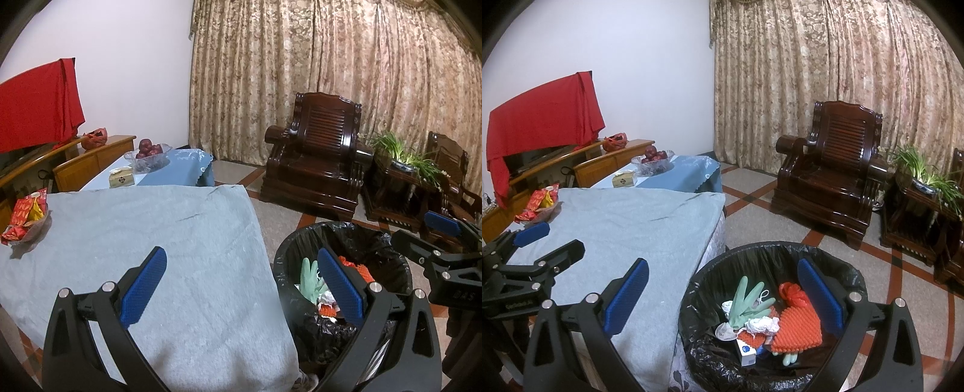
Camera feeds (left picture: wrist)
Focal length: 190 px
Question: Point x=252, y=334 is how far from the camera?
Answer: about 0.24 meters

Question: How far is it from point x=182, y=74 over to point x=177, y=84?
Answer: about 0.18 meters

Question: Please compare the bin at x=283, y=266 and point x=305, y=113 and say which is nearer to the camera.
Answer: the bin at x=283, y=266

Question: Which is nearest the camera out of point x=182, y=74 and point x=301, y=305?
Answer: point x=301, y=305

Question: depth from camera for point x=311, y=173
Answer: about 1.30 meters

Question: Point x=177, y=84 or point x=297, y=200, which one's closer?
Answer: point x=297, y=200

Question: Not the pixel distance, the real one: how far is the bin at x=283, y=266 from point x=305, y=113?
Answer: about 1.77 meters

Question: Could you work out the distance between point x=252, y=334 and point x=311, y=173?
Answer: about 1.24 meters

